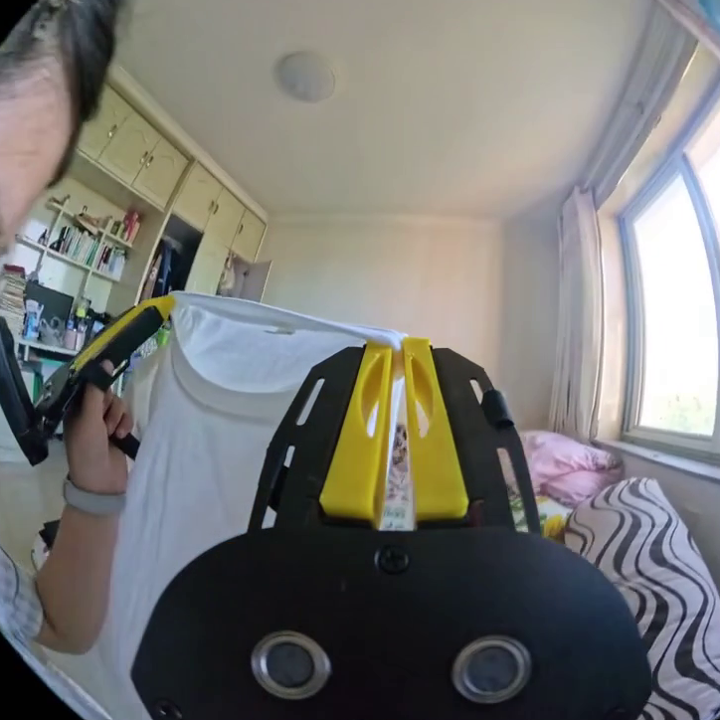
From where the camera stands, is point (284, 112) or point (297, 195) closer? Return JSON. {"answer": "point (284, 112)"}
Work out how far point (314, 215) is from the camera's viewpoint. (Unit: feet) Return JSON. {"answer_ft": 10.6}
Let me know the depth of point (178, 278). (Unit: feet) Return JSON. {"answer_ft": 8.7}
